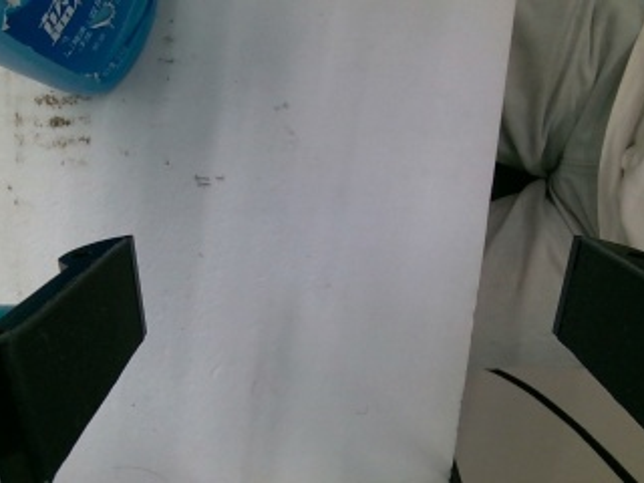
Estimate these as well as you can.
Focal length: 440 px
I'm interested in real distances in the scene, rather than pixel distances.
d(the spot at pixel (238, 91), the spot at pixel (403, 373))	0.185 m
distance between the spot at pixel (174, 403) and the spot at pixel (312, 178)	0.152 m
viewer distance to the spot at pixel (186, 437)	0.251 m
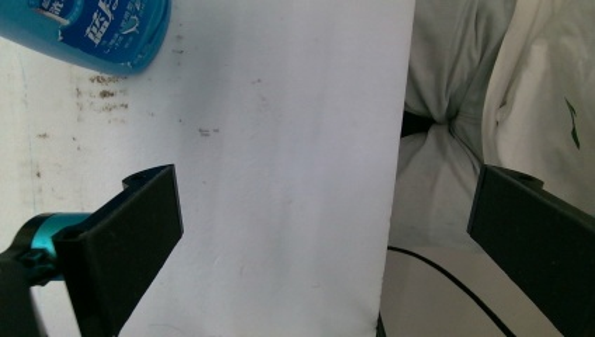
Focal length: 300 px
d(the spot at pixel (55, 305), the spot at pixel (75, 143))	0.139 m
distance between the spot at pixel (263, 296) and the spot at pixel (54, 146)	0.209 m
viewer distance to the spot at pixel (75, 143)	0.238 m
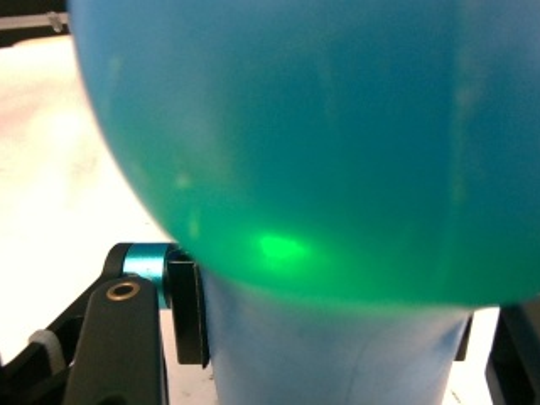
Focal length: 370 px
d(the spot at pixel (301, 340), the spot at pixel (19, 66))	0.499 m
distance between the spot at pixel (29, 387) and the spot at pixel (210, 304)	0.035 m
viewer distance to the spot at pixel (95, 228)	0.219 m
